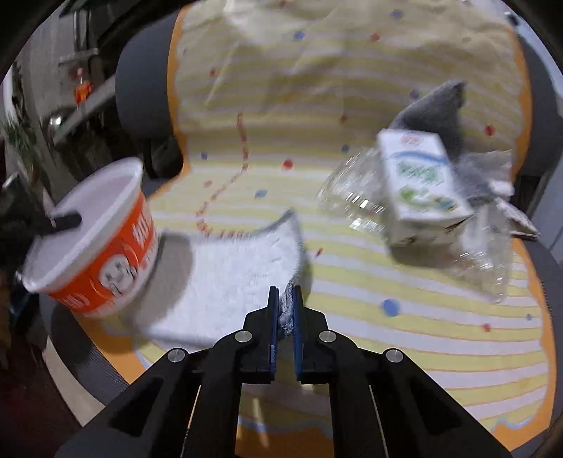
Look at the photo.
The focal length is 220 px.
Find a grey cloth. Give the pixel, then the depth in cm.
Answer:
<436, 112>, 16.4 cm
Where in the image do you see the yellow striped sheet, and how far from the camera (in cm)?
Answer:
<352, 88>, 20.8 cm
